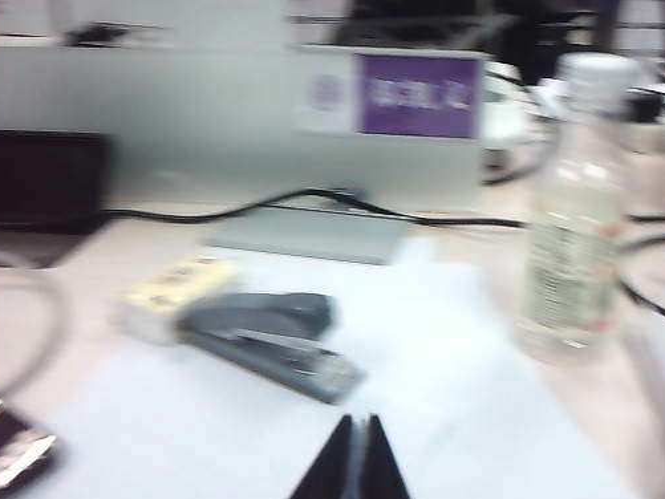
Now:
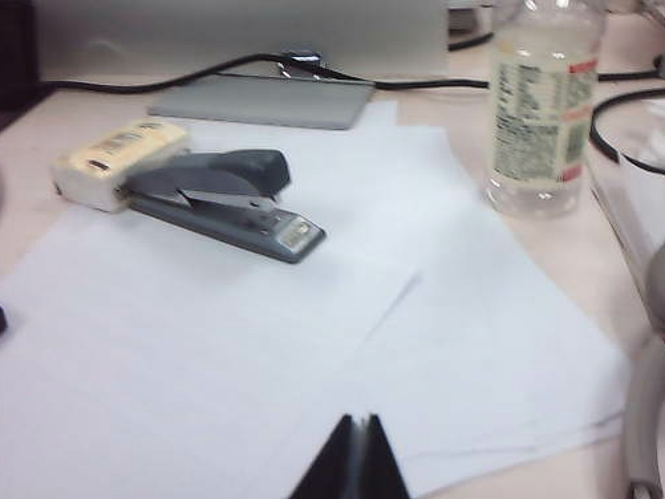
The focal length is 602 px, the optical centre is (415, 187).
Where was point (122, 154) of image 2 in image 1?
[182, 290]
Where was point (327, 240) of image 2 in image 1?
[366, 382]
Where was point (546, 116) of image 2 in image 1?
[577, 271]
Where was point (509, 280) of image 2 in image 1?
[540, 432]
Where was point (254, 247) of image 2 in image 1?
[296, 386]
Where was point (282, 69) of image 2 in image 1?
[328, 203]
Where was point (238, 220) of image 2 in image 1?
[282, 359]
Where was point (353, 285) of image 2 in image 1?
[390, 430]
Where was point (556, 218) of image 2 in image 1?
[586, 365]
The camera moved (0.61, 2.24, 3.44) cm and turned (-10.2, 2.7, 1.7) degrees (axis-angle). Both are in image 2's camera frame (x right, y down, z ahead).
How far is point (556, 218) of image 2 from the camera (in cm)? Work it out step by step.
Same point in image 1: (586, 365)
Lens distortion: small
With the camera's turn undone = (586, 365) rotated by (10.2, -2.7, -1.7) degrees = (554, 247)
Shift in y = 247 - 218 = 29 px
Pixels from centre = 247 - 187 = 60 px
Depth = (focal length * move down - pixels from centre * move ahead) / shift = (602 * 2.24 - 60 * 3.44) / 29 = (1348.48 - 206.4) / 29 = 1142.08 / 29 = 39.4 cm
